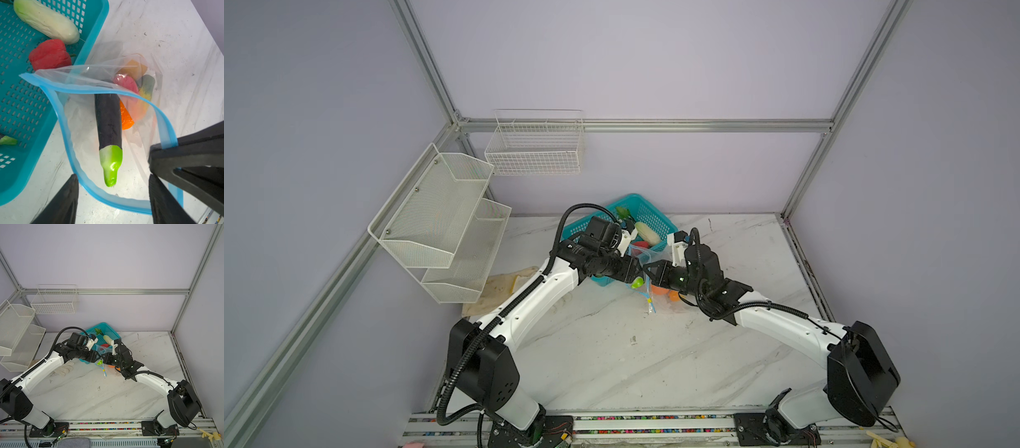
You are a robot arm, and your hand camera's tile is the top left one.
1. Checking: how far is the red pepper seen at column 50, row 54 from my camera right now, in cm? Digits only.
23.5
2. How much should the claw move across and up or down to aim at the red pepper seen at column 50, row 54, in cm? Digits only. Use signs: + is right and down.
(-11.9, -7.0)
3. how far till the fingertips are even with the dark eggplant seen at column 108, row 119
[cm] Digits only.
8.5
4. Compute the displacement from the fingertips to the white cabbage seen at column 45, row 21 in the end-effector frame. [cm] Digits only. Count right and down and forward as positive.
(-13.7, -12.4, 24.3)
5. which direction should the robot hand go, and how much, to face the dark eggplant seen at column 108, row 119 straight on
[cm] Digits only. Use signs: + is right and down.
(-0.8, -0.1)
